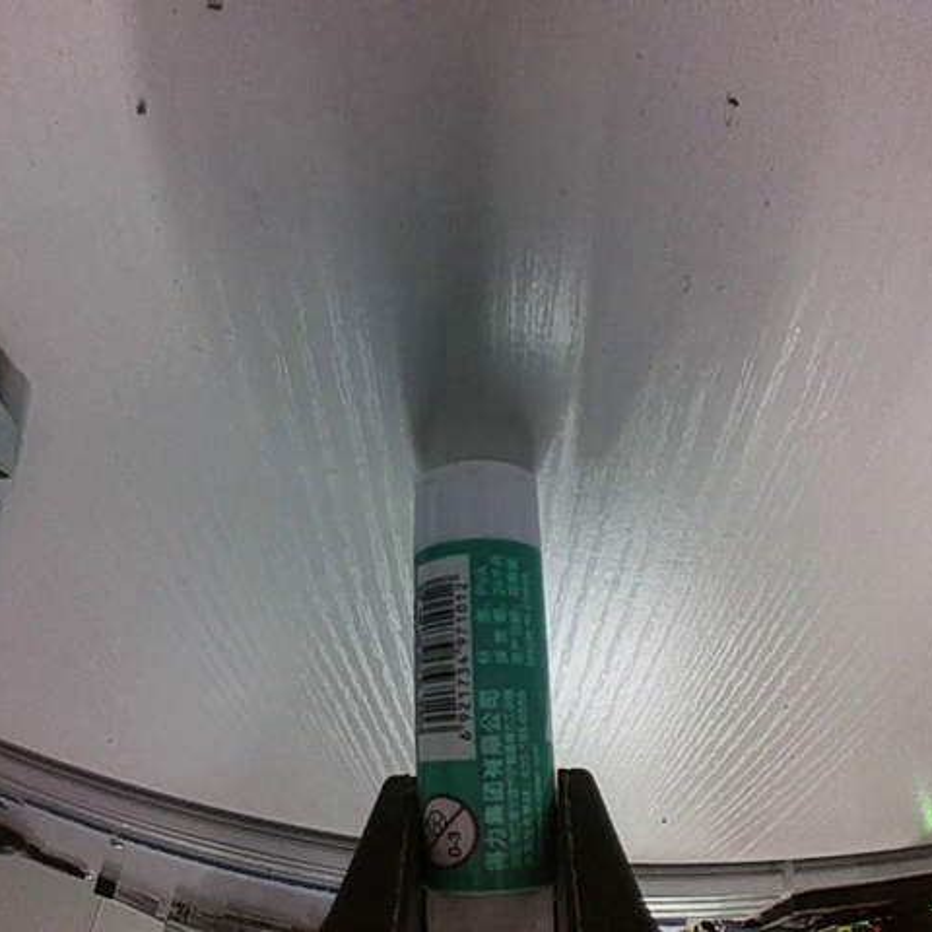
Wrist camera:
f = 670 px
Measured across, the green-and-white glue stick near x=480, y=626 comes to 1.8 cm.
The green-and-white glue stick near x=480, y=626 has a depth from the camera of 8.7 cm.
